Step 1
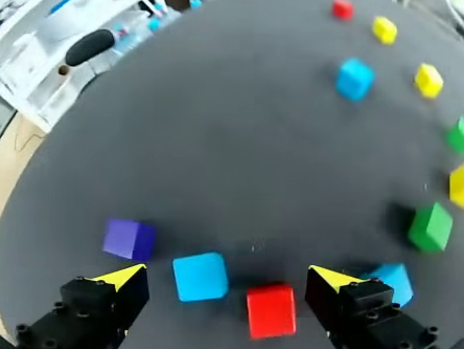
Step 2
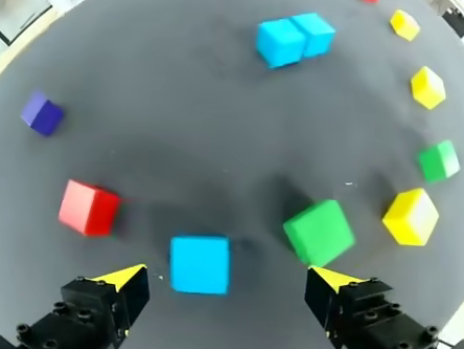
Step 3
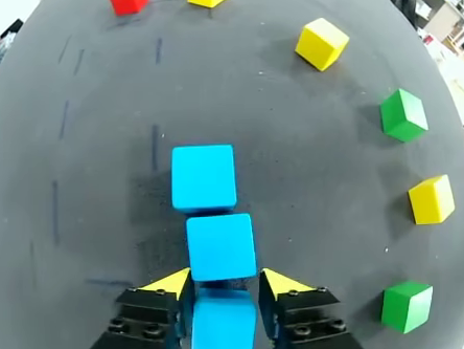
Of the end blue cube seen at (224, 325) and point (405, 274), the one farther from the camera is point (405, 274).
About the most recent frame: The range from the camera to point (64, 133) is 13 centimeters.
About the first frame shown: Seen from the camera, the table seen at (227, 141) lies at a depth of 20 centimeters.
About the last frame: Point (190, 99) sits 15 centimeters from the camera.
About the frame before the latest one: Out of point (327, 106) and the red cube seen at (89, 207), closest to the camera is the red cube seen at (89, 207).
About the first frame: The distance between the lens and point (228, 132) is 20 centimeters.
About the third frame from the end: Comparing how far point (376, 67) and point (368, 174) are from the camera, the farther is point (376, 67).
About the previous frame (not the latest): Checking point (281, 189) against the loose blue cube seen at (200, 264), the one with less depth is the loose blue cube seen at (200, 264).
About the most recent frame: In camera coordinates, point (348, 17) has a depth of 19 centimeters.
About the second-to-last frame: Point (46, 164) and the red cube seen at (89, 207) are 10 centimeters apart.
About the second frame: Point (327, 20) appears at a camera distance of 19 centimeters.
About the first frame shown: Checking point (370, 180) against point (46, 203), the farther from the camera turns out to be point (46, 203).
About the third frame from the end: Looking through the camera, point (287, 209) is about 17 centimeters away.
